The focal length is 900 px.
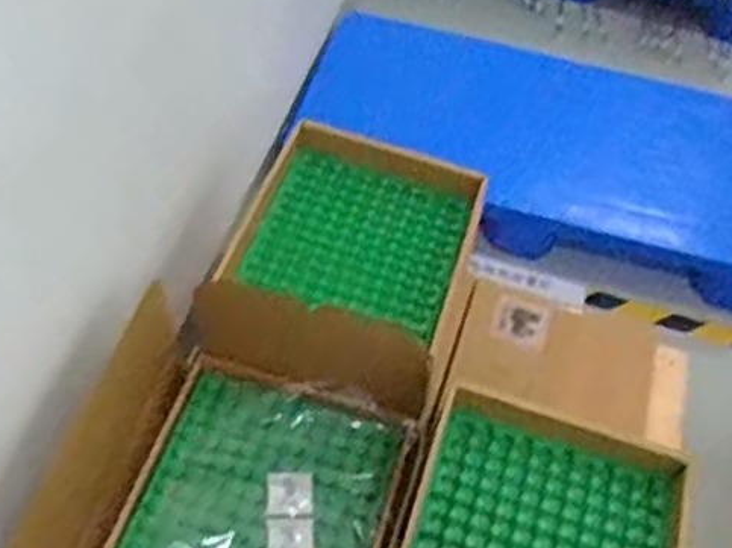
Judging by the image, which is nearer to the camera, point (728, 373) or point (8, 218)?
point (8, 218)

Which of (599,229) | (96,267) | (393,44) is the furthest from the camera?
(393,44)

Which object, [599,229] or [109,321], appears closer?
[109,321]

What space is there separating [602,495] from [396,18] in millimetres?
1596

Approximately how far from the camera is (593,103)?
215.8 centimetres

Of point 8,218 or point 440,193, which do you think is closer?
point 8,218

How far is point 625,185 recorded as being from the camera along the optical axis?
6.796 ft

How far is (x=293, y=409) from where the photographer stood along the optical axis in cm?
120.0

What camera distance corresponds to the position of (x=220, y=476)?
3.619 feet

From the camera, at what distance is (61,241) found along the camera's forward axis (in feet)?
3.57

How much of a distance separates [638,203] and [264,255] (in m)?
1.04

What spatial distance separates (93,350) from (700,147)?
1597mm

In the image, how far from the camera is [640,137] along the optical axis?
7.046ft

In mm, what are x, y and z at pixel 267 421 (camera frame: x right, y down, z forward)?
(-130, 195, 1182)

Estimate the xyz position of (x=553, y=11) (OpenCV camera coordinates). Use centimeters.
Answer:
(54.1, -75.8, 259.2)

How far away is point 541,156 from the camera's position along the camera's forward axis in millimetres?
2104

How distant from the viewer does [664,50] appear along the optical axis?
2650 millimetres

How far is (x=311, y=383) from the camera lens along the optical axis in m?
1.19

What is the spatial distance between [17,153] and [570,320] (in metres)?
1.00

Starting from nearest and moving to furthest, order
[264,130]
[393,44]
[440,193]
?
[440,193] → [393,44] → [264,130]

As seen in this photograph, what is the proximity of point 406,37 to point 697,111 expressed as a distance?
0.74 m

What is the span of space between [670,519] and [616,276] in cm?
89.8

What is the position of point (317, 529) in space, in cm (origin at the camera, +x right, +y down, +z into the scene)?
(-5.9, 31.1, 108.9)
